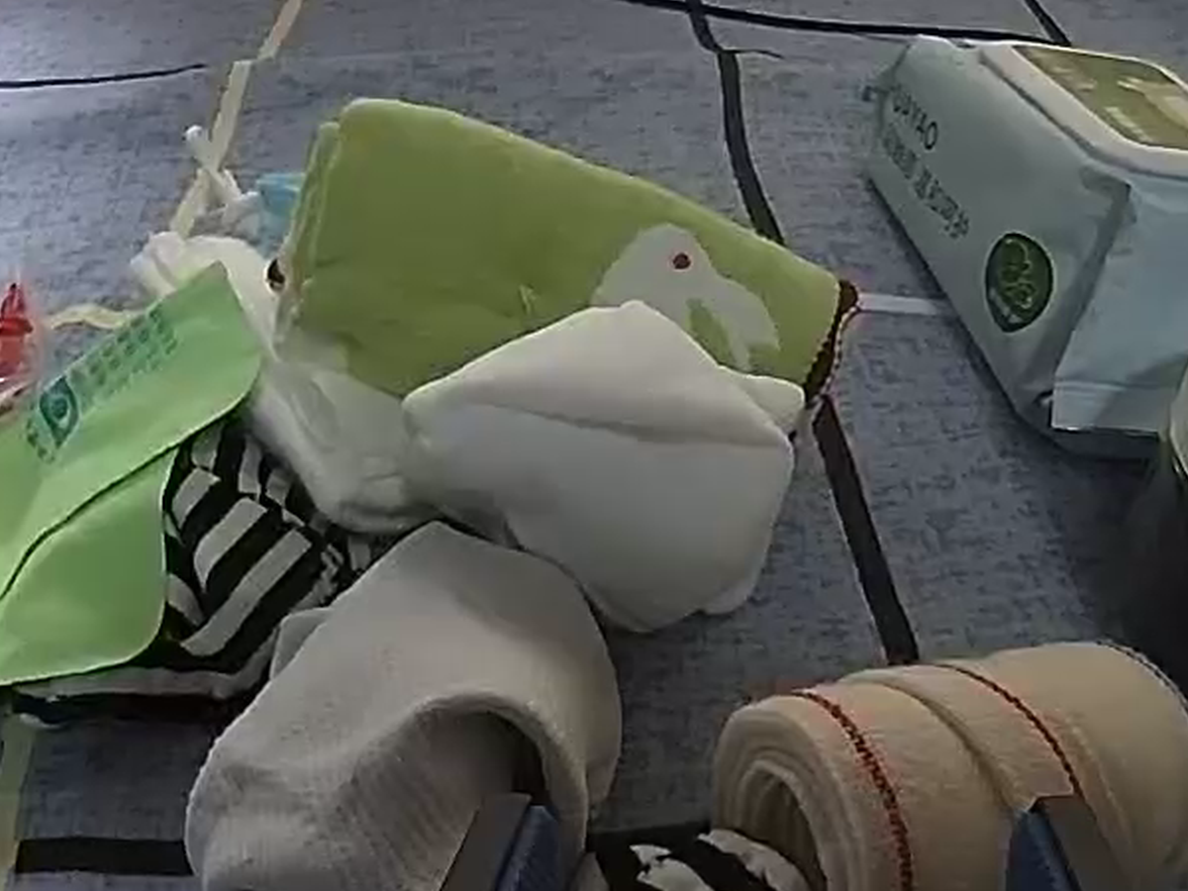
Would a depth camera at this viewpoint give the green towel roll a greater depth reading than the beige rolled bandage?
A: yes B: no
A: yes
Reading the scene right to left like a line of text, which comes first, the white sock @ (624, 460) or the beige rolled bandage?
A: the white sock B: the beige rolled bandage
B: the beige rolled bandage
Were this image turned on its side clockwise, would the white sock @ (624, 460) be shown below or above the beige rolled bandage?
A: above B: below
A: above
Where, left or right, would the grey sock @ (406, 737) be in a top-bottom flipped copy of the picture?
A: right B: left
B: left
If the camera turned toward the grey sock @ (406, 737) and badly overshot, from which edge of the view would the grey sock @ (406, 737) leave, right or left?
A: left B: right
B: right
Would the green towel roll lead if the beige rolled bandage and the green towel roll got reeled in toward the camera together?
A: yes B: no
B: no
